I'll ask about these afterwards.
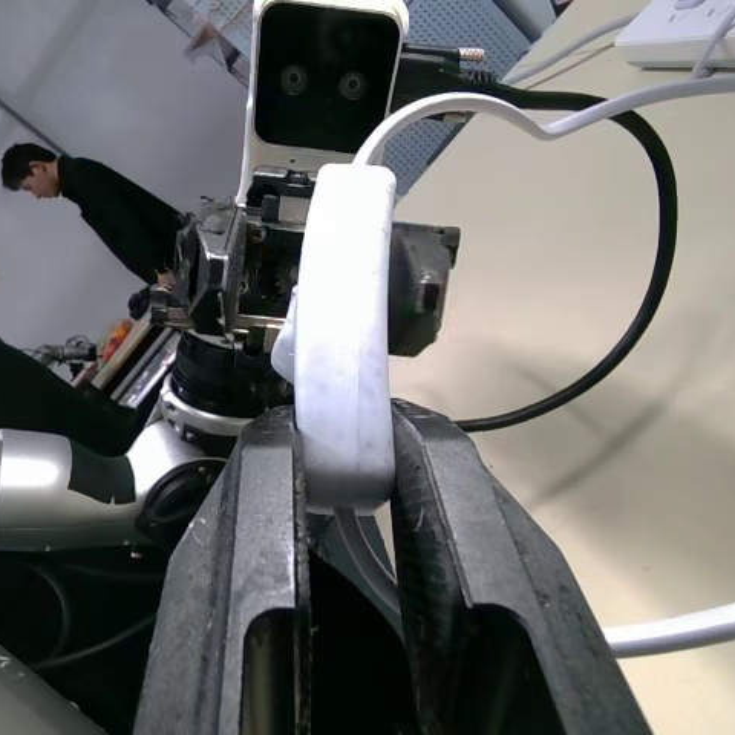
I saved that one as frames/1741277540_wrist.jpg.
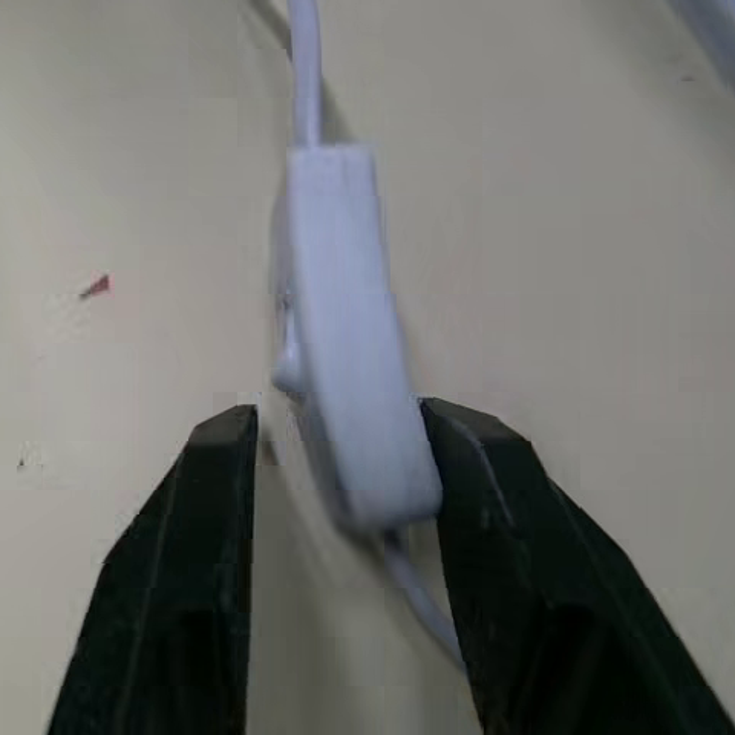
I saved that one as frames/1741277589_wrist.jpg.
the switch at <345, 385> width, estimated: 0.018 m.
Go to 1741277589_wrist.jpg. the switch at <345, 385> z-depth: 0.081 m.
